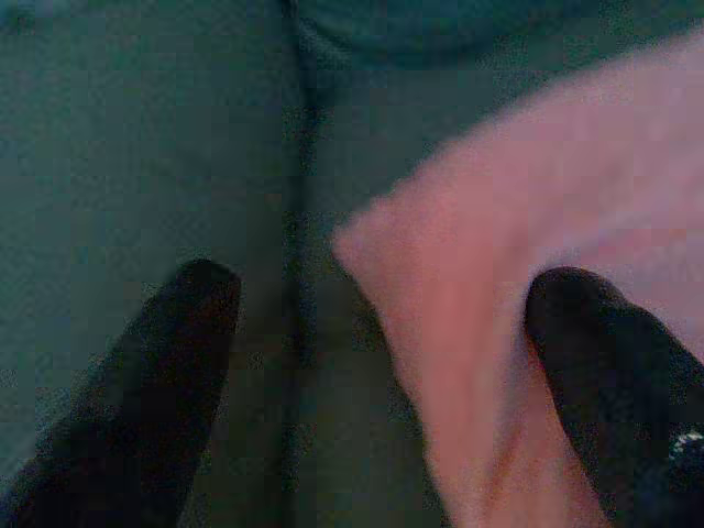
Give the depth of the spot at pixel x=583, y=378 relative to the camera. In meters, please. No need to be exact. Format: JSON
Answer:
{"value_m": 0.08}
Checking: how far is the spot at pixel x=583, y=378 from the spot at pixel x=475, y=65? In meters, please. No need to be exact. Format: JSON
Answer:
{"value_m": 0.30}
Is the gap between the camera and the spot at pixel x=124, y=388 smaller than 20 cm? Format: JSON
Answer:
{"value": true}
